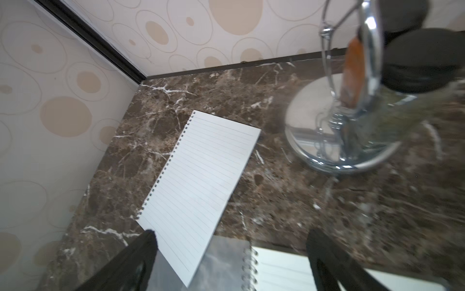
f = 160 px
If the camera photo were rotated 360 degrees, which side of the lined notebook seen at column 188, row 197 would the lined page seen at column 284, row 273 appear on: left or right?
Right

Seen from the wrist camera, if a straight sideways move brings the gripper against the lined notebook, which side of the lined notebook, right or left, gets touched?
Right

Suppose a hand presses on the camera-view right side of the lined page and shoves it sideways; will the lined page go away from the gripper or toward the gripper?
Toward the gripper

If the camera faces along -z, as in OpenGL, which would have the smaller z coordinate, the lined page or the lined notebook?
The lined notebook

